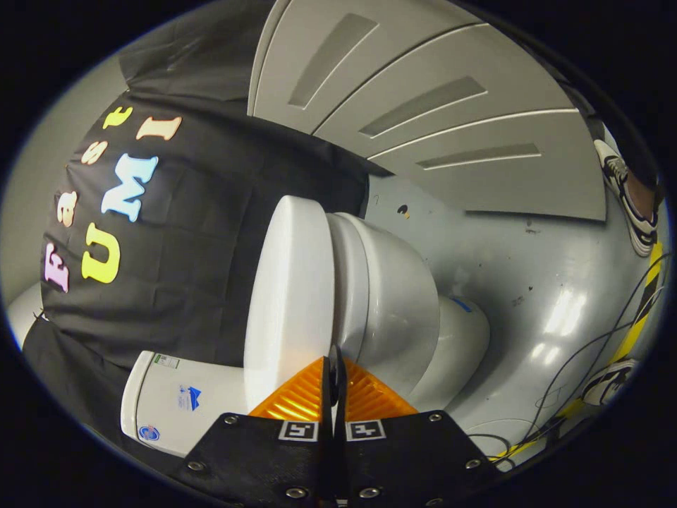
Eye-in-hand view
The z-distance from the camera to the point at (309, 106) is 246 mm.
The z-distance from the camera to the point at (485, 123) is 162 mm.
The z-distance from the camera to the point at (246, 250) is 939 mm.
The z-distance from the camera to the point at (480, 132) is 183 mm.
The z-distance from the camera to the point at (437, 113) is 185 mm.
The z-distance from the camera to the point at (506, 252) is 398 mm.
